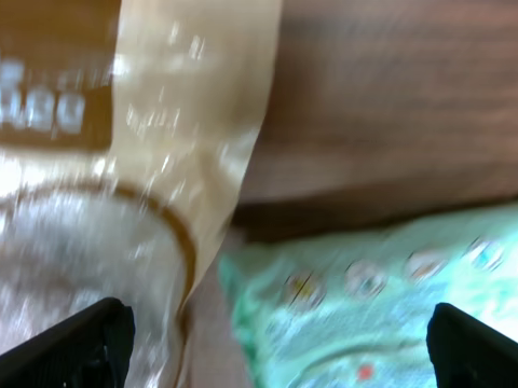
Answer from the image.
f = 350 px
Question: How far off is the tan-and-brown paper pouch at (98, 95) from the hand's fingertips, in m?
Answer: 0.08

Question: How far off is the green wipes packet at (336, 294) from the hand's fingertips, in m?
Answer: 0.03

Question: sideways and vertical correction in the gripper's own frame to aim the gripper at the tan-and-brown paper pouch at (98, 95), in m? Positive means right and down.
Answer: [-0.05, -0.05]

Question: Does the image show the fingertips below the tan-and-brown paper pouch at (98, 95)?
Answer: yes

